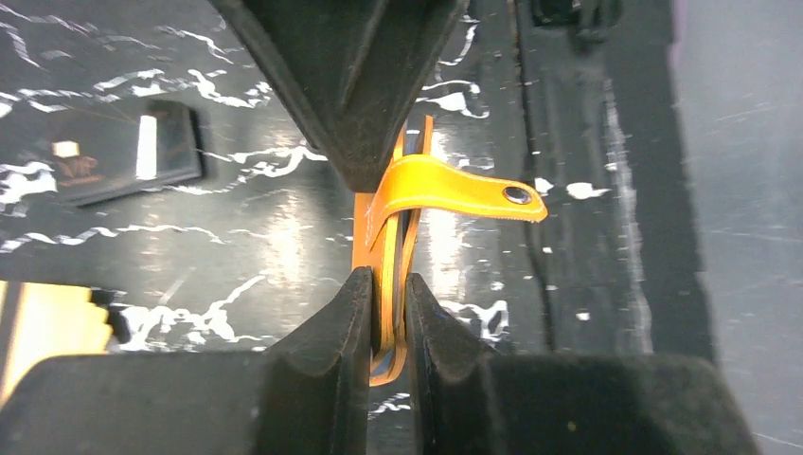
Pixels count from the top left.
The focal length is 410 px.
the black card overall length (cm) = 9
breadth of the black card (cm) = 6
lens-to-black card distance (cm) = 26
